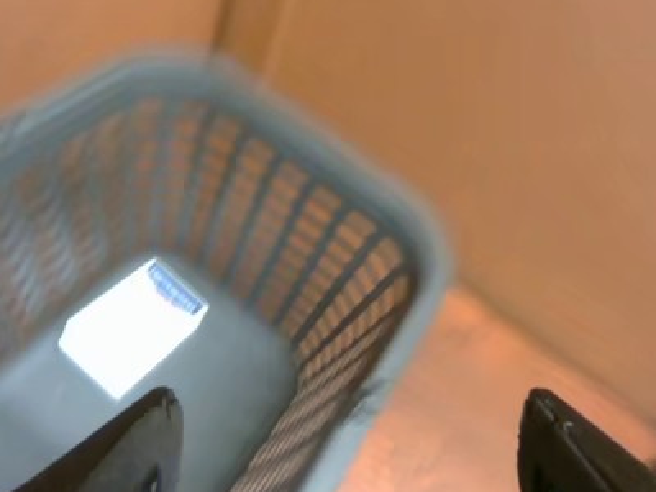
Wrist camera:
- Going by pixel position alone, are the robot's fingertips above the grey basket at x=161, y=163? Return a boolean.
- False
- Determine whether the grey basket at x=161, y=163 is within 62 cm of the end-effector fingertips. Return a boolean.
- True
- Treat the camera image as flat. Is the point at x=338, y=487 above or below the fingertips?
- Below
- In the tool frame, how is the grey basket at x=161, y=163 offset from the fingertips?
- Left 16.9 cm, down 9.1 cm and forward 40.0 cm
